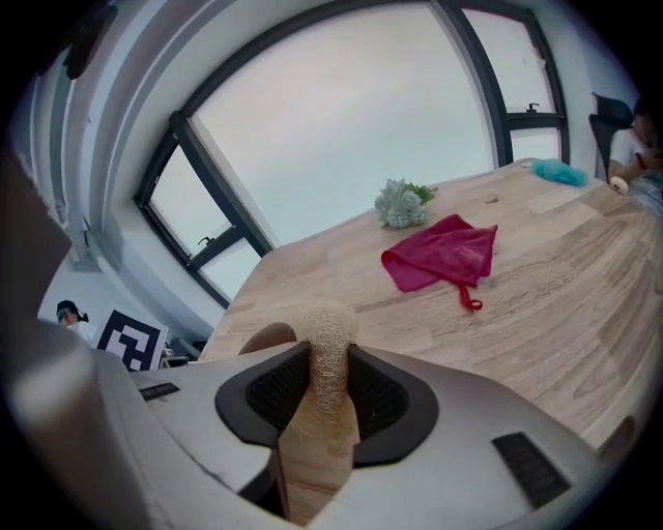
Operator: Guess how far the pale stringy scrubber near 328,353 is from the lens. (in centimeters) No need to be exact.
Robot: 10
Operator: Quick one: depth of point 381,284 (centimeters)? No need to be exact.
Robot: 26
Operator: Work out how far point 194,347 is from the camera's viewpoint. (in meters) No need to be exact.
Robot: 1.55
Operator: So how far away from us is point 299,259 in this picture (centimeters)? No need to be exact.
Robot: 48
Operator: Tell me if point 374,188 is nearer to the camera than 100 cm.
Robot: yes
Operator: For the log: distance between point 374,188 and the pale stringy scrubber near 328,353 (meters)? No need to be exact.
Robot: 0.87
